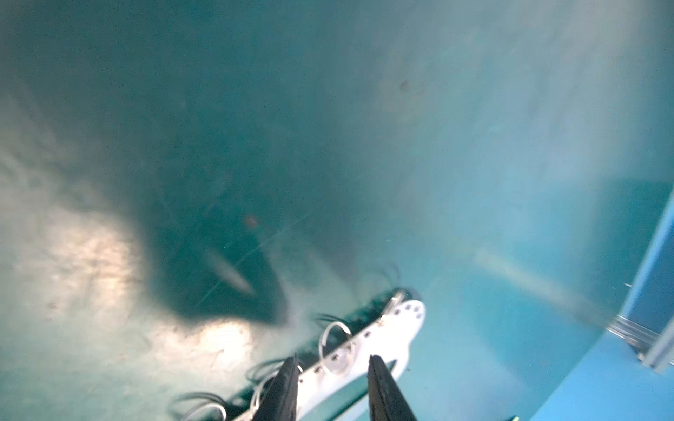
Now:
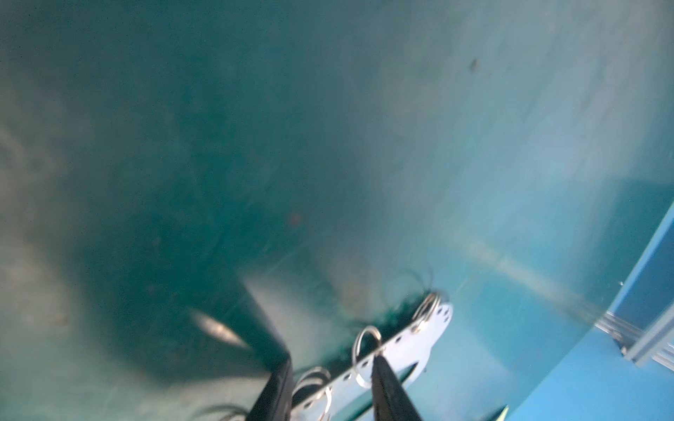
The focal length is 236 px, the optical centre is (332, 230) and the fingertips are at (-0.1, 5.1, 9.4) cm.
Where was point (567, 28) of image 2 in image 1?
[494, 49]
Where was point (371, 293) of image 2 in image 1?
[335, 289]
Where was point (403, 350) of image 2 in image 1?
[376, 346]
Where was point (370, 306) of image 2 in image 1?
[336, 302]
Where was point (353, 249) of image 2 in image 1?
[312, 248]
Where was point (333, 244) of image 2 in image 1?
[291, 243]
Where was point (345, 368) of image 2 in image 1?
[314, 361]
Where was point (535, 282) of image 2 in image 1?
[529, 282]
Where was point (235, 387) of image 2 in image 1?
[210, 376]
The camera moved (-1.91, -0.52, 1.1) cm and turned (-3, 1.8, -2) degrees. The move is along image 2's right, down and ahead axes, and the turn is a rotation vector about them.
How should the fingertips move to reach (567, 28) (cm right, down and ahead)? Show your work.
Same point in image 1: (494, 49)
Lens distortion: small
Corrected for the turn = (494, 49) rotated by (3, -1.8, 2) degrees = (496, 39)
Parallax in x = 496 - 567 = -71 px
Pixels from centre = 496 - 332 = 164 px
Depth = (focal length · move right - pixels from centre · move ahead) / parallax = (236 · (-1.91) - 164 · 1.1) / (-71) = (-450.76 - 180.4) / (-71) = -631.16 / (-71) = 8.9 cm
Right of the camera ≈ 8.8 cm
Down from the camera ≈ -7.1 cm
From the fingertips = (right, down, depth) - fingertips = (8.8, -7.1, 8.9) - (-0.1, 5.1, 9.4) = (8.9, -12.2, -0.5) cm
If I closed now, would that point be between the fingertips? no
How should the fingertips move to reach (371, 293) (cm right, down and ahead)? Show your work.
Same point in image 1: (335, 289)
Lens distortion: small
Corrected for the turn = (335, 289) rotated by (3, -1.8, 2) degrees = (326, 276)
Parallax in x = 326 - 371 = -45 px
Pixels from centre = 326 - 332 = -6 px
Depth = (focal length · move right - pixels from centre · move ahead) / parallax = (236 · (-1.91) - (-6) · 1.1) / (-45) = (-450.76 - (-6.6)) / (-45) = -444.16 / (-45) = 9.9 cm
Right of the camera ≈ 1.6 cm
Down from the camera ≈ 2.4 cm
From the fingertips = (right, down, depth) - fingertips = (1.6, 2.4, 9.9) - (-0.1, 5.1, 9.4) = (1.7, -2.7, 0.5) cm
If I closed now, would that point be between the fingertips? no
